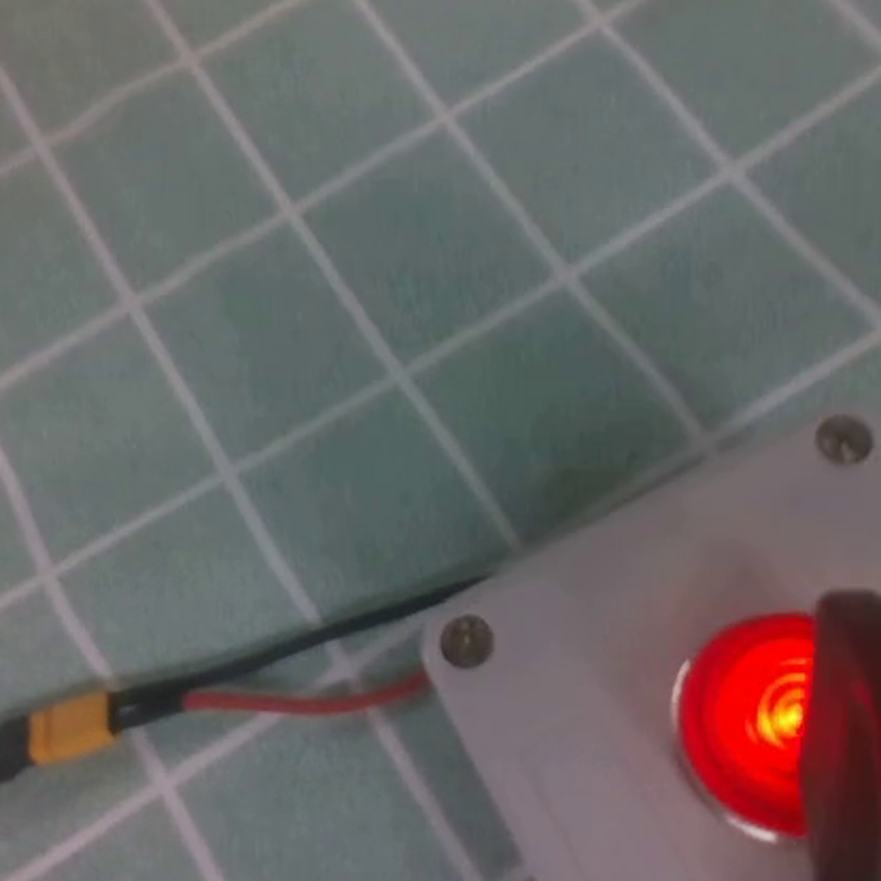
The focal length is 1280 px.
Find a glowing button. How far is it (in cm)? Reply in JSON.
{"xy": [756, 718], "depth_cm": 16.0}
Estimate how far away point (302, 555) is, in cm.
25.5
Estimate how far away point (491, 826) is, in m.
0.23
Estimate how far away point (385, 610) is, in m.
0.25
